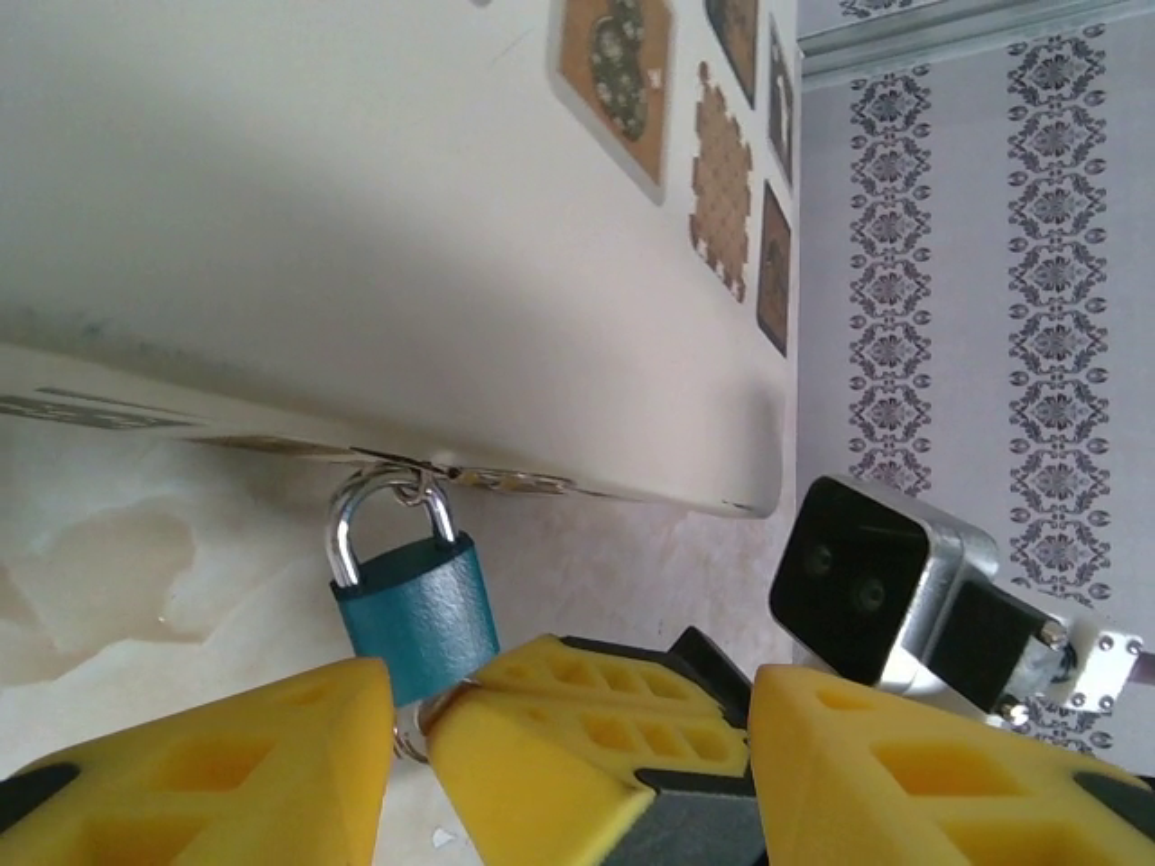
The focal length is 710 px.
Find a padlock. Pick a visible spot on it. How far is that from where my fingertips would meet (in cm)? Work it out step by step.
Where the fingertips would meet: at (571, 698), depth ~ 9.4 cm
Padlock: at (415, 603), depth ~ 11.8 cm
Forward = object depth - fingertip depth = 11.8 - 9.4 = 2.4 cm
Right of the fingertips ~ -2.6 cm
Down from the fingertips ~ -0.7 cm
Distance = sqrt(forward**2 + right**2 + down**2) = sqrt(2.4**2 + (-2.6)**2 + (-0.7)**2) = 3.6 cm
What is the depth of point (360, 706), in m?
0.080
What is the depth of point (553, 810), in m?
0.123
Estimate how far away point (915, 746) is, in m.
0.071
